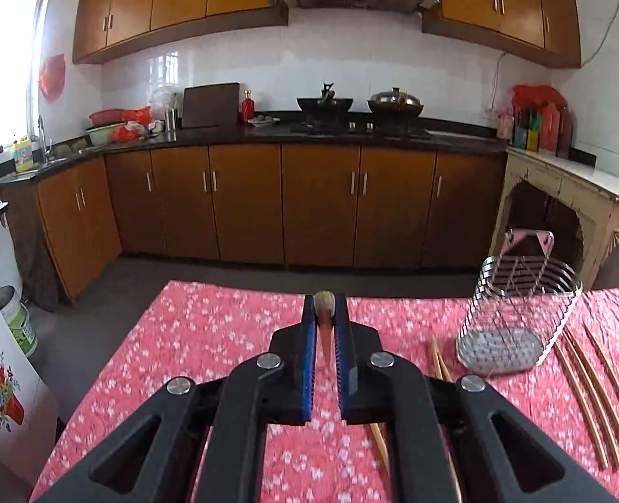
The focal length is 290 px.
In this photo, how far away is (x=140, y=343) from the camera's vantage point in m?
0.337

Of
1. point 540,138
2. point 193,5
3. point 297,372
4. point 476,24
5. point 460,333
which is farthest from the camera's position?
point 540,138

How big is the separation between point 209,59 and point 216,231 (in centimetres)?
118.9

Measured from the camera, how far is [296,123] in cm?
159.1

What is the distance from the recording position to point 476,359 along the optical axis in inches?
12.14

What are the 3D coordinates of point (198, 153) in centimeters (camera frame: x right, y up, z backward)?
(-56.7, 48.3, -134.3)

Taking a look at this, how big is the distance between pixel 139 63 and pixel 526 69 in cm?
289.3

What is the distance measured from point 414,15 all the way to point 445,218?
133.6 centimetres

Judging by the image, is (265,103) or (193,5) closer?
(193,5)

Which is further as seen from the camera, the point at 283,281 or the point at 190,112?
the point at 190,112

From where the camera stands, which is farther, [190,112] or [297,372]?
[190,112]

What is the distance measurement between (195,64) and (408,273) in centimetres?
196.5

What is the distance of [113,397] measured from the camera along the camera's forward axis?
0.832 feet

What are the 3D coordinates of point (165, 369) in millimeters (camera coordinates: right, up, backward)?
(-177, -146, -307)

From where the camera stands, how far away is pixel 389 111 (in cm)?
135.8

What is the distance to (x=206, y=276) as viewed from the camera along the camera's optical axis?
5.171 feet

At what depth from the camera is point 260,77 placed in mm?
1629

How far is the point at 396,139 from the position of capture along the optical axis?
124.6cm

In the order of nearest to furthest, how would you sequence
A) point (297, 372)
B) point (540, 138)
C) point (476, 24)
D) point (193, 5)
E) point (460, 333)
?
point (297, 372) < point (460, 333) < point (476, 24) < point (193, 5) < point (540, 138)

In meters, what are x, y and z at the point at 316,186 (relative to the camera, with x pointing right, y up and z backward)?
(0.032, 0.312, -1.381)

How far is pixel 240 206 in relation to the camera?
1.467m

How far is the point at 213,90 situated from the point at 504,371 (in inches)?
79.31

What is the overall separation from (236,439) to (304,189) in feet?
4.541
